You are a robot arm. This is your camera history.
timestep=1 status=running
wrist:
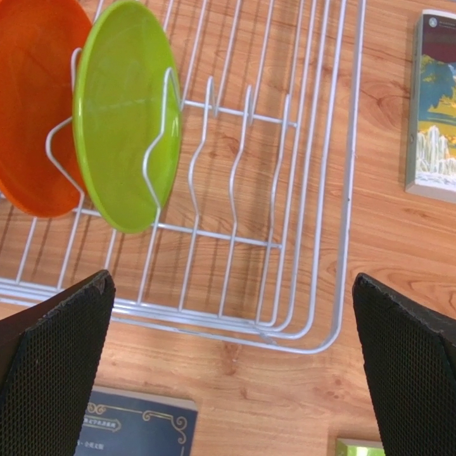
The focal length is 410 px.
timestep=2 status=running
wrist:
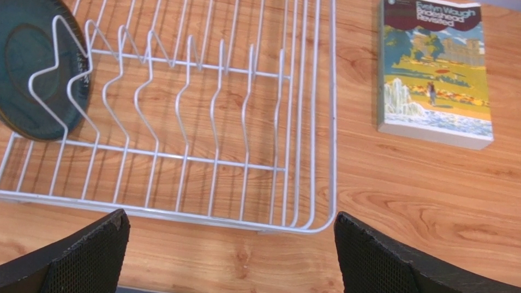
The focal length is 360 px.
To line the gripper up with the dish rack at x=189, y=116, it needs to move 4.8cm left.
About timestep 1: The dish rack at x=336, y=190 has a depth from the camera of 37.8cm.
